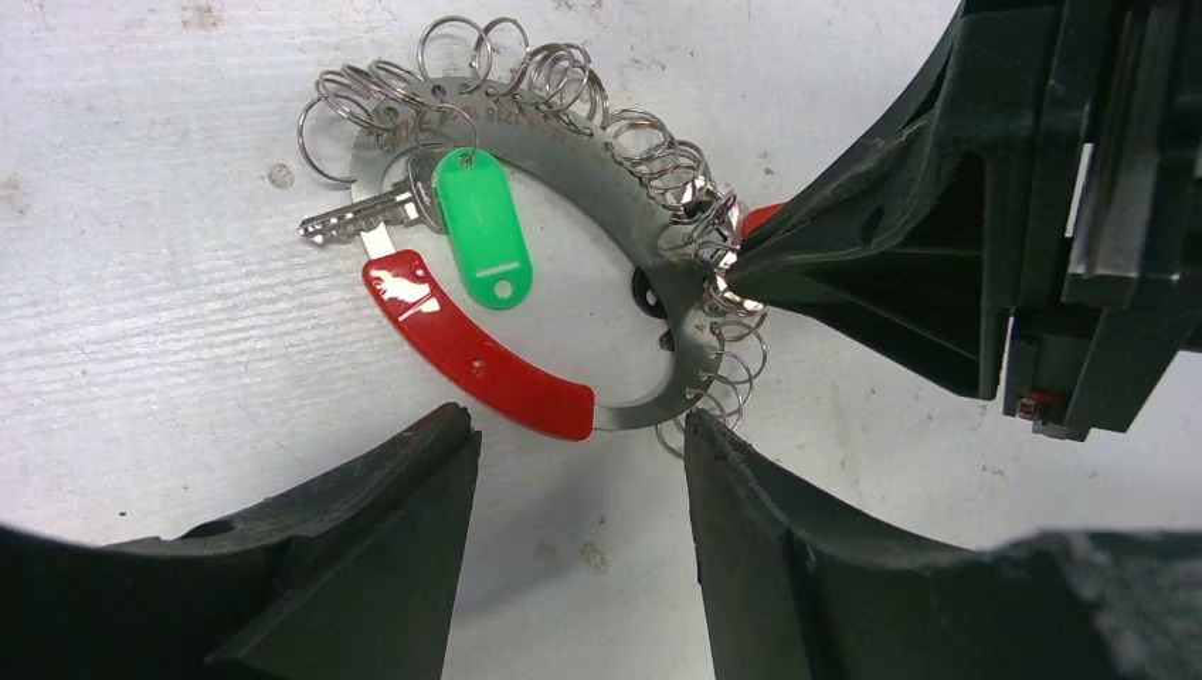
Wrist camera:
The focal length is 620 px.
- Tell me how wide the green key near (482, 225) is. Use millimeters. Tell me briefly.
- About 21 mm.
- Can u tell how long the green key near (482, 225) is
Use millimeters. Tell me briefly.
- Maybe 49 mm.
